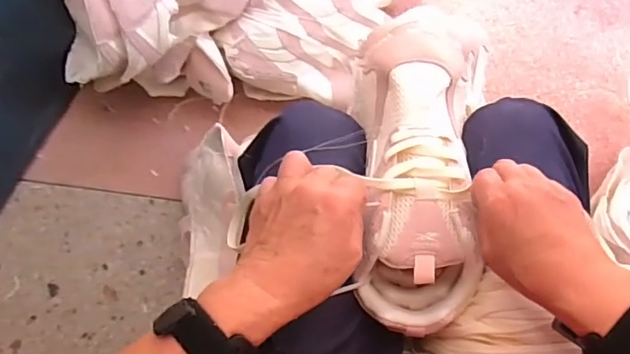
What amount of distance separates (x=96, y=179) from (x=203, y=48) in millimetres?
310

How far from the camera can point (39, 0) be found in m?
0.844

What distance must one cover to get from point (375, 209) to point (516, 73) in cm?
63.7

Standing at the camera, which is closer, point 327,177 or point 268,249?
point 268,249

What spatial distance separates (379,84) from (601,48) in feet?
2.176

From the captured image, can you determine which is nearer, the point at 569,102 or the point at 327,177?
the point at 327,177

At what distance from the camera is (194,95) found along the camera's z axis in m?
0.942

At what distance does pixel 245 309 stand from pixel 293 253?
0.044 meters

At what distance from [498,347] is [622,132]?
658mm

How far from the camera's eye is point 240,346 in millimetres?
291

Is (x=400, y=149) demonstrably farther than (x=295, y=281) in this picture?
Yes

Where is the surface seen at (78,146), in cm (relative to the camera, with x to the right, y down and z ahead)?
(-39.1, -4.5, 97.8)

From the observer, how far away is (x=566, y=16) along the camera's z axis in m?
0.883

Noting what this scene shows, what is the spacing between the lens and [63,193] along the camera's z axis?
0.965 meters

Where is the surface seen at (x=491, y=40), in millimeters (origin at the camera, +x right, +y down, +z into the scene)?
(326, -250, 919)

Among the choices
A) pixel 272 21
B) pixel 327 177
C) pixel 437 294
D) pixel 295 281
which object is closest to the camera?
pixel 295 281

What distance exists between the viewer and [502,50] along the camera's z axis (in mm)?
916

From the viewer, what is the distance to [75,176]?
3.186 ft

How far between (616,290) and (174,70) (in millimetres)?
765

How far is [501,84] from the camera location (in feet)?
2.947

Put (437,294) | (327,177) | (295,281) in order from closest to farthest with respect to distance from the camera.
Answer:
(295,281) < (327,177) < (437,294)

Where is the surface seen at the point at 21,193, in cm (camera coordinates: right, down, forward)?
(-48.0, 3.6, 97.2)

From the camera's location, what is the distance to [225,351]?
28.6cm
